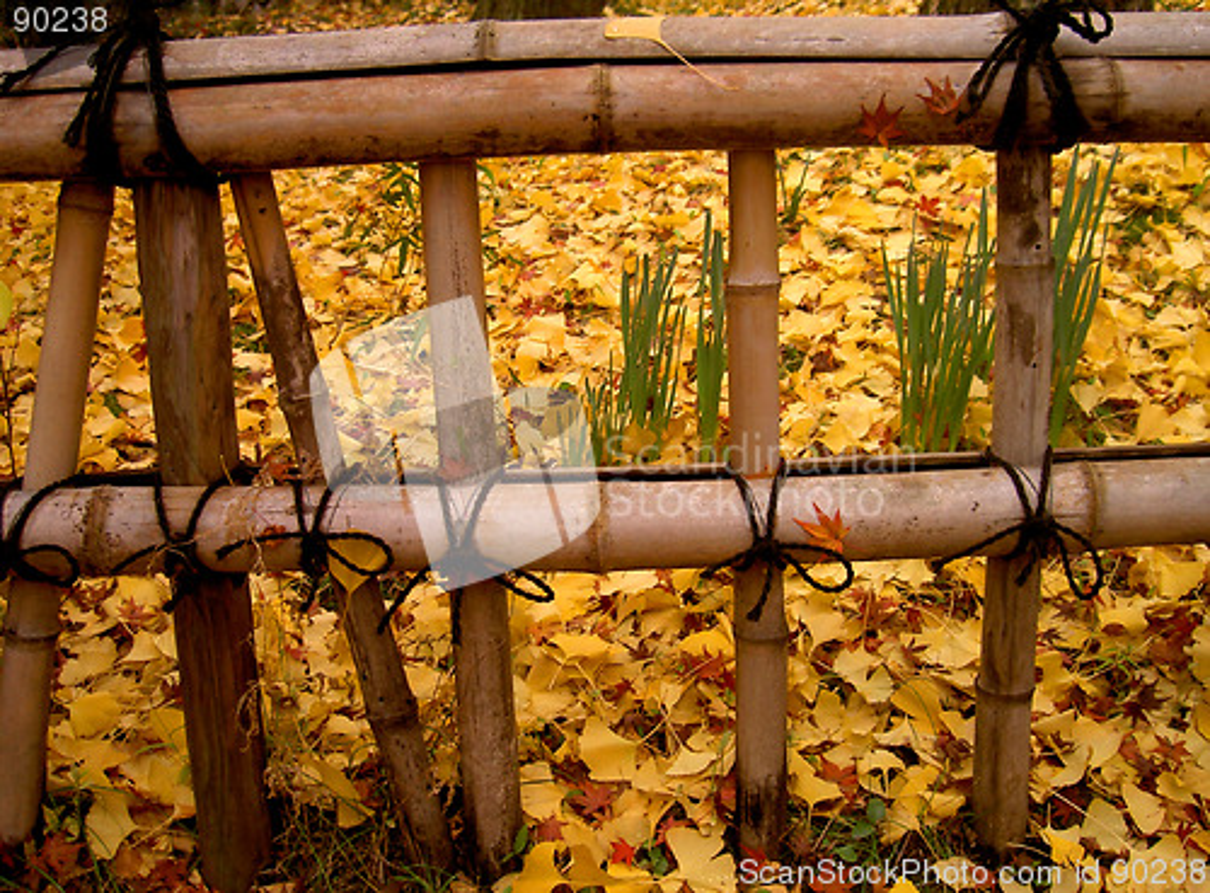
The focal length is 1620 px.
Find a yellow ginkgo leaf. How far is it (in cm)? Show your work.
Position in the image: (652, 35)
Edges: (608, 20), (734, 88)
Size in pixels = √((734 − 608)² + (88 − 20)²) = 143 px
True size ≈ 9.6 cm
Distance from the camera = focal length × true size ÷ size in pixels = 1620 × 9.6 ÷ 143 = 108.8 cm
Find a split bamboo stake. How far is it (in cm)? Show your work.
Position in the image: (475, 461)
Edges: (446, 165), (494, 877)
Size in pixels = √((494 − 446)² + (877 − 165)²) = 714 px
True size ≈ 52.7 cm
Distance from the camera = focal length × true size ÷ size in pixels = 1620 × 52.7 ÷ 714 = 119.6 cm
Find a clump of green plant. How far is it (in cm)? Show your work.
Position in the image: (969, 318)
Edges: (901, 441), (1114, 158)
Size in pixels = √((1114 − 901)² + (441 − 158)²) = 354 px
True size ≈ 29.4 cm
Distance from the camera = focal length × true size ÷ size in pixels = 1620 × 29.4 ÷ 354 = 134.5 cm
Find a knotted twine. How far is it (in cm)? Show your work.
Position in the image: (470, 557)
Edges: (383, 630), (548, 470)
Size in pixels = √((548 − 383)² + (630 − 470)²) = 230 px
True size ≈ 16.3 cm
Distance from the camera = focal length × true size ÷ size in pixels = 1620 × 16.3 ÷ 230 = 114.8 cm
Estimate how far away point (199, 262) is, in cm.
114.3
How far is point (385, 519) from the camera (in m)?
1.149
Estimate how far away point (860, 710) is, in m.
1.352
